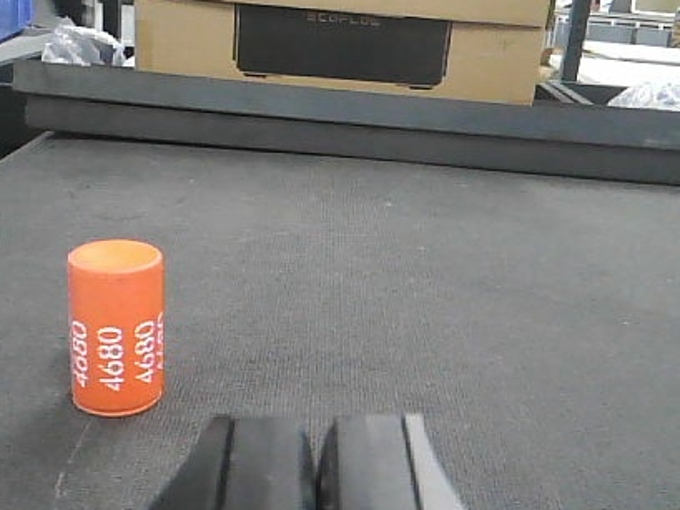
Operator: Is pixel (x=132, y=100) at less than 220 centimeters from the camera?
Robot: yes
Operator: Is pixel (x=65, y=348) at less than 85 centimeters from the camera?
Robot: yes
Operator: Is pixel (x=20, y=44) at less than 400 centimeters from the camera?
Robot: yes
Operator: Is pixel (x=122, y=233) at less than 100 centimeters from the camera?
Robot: yes
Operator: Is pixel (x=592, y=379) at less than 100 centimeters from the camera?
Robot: yes
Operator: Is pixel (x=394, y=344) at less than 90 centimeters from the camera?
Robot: yes
